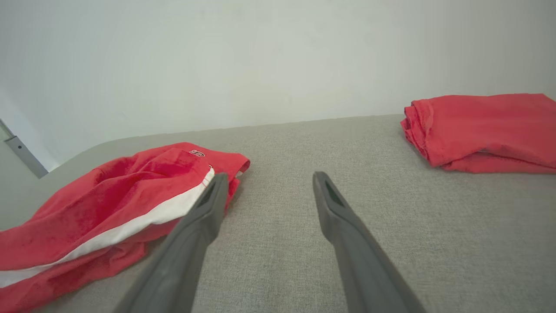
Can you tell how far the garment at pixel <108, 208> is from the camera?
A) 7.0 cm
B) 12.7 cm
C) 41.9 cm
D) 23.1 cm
D) 23.1 cm
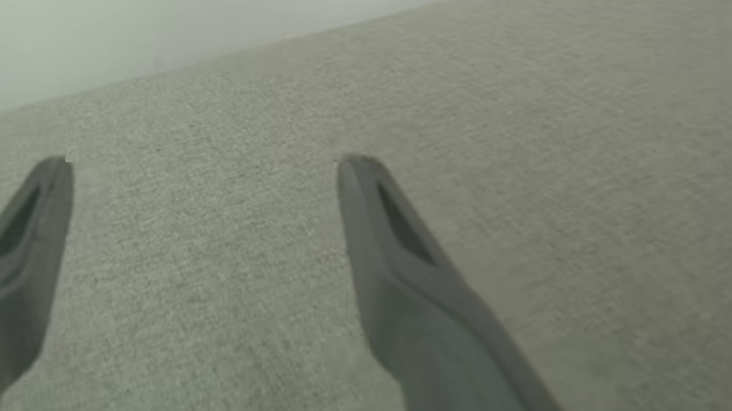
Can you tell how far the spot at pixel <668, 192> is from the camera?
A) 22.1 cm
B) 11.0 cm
A) 22.1 cm
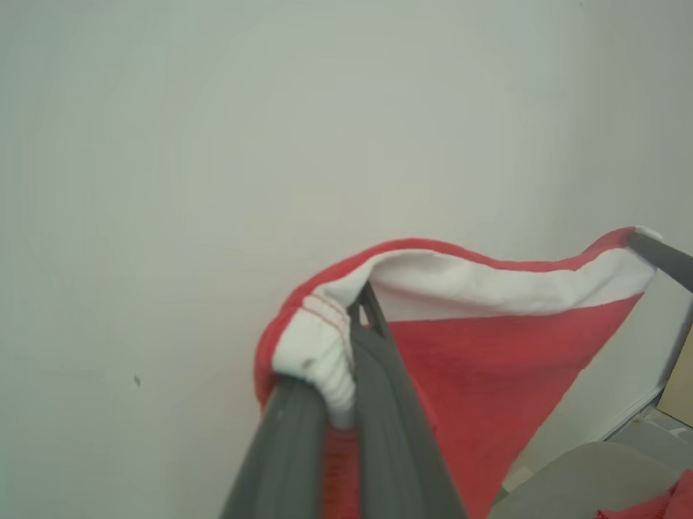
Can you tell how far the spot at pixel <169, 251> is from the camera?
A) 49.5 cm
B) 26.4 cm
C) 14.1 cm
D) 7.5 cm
B) 26.4 cm
